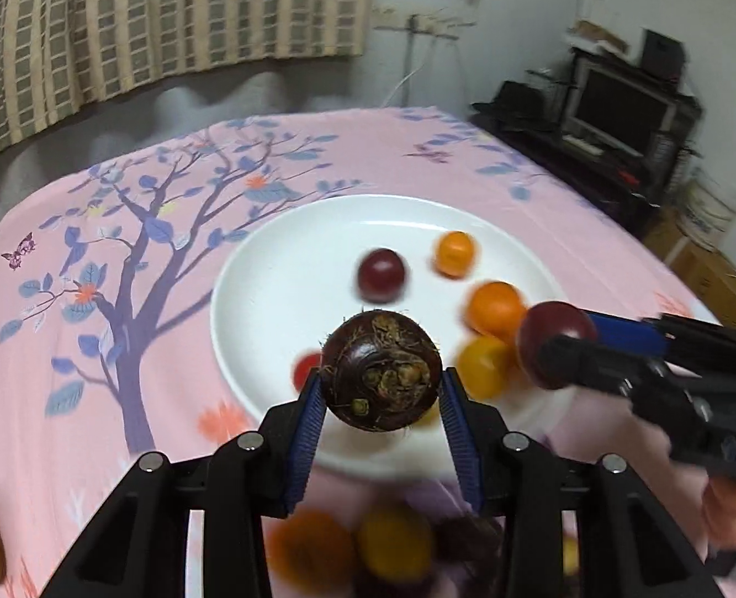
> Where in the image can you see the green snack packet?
No green snack packet in this image
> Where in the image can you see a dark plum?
(381, 274)
